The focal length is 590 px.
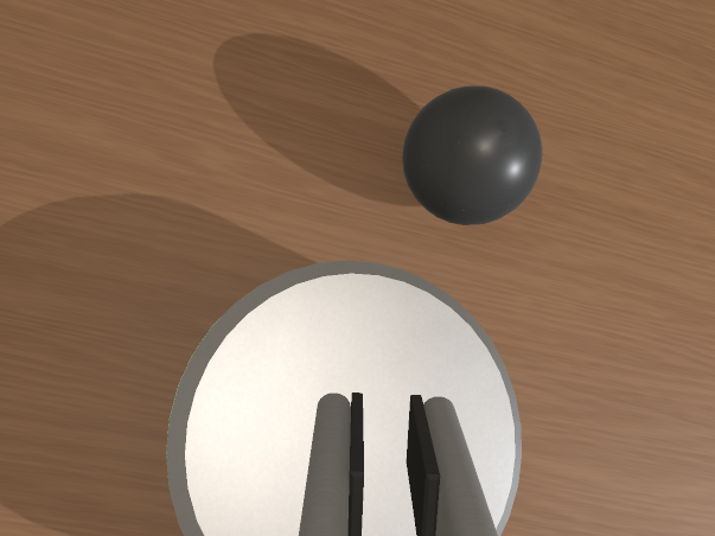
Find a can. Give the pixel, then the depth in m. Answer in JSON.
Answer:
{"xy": [307, 357], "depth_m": 0.134}

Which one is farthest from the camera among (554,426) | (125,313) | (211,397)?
(554,426)

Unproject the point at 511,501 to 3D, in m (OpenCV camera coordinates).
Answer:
(0.037, 0.056, 0.142)

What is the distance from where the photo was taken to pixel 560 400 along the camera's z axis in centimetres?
18.6

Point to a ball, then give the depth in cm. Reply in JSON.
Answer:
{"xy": [472, 155], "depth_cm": 15.2}

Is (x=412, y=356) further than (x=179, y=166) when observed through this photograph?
No

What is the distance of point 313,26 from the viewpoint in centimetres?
19.0

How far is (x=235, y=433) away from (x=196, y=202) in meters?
0.072

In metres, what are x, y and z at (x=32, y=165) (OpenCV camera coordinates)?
(-0.089, -0.028, 0.160)

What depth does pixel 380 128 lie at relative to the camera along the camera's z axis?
0.618ft

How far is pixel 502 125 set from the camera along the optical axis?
0.152 metres

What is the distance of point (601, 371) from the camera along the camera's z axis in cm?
19.1

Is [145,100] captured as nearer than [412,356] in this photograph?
No

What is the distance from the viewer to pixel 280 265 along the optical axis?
172 mm

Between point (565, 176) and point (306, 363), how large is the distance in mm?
120

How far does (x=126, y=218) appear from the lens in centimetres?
16.4

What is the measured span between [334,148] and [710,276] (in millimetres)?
141

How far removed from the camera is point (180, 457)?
124 mm

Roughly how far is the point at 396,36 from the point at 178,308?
11.4 cm
